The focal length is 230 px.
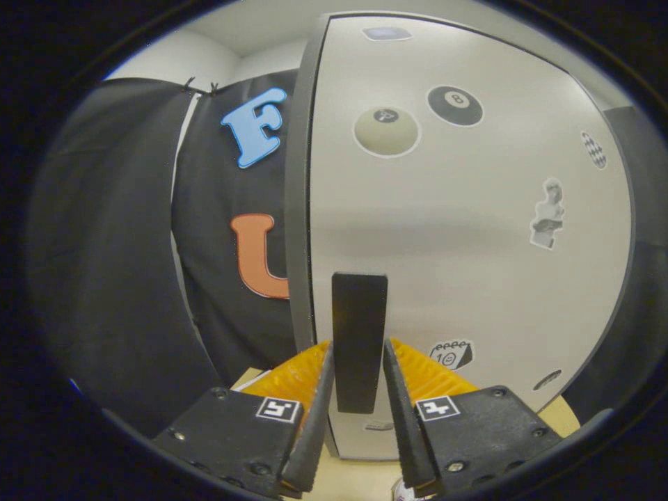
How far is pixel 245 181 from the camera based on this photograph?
654 mm

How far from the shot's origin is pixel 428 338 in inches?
6.07

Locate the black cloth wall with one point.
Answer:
[131,244]

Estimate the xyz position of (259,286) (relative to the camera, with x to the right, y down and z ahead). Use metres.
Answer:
(-0.228, 0.123, 0.665)

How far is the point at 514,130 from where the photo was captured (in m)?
0.11

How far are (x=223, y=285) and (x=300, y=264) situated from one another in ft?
2.06

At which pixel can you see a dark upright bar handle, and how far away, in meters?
[358, 326], 0.126 meters

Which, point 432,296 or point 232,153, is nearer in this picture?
point 432,296

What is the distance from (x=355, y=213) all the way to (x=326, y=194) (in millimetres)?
26

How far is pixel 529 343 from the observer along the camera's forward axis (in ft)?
0.44

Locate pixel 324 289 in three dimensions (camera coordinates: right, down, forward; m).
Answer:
(-0.007, 0.032, 0.164)

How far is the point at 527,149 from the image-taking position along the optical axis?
4.37 inches

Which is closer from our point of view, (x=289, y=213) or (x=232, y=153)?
(x=289, y=213)

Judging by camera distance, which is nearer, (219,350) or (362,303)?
(362,303)

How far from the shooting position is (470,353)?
149mm

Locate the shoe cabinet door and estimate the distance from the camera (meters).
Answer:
[458,236], 0.140 meters

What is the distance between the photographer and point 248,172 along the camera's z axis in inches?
25.65

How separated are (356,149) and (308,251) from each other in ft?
0.29

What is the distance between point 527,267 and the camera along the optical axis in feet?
0.42

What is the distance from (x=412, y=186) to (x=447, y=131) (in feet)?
0.18
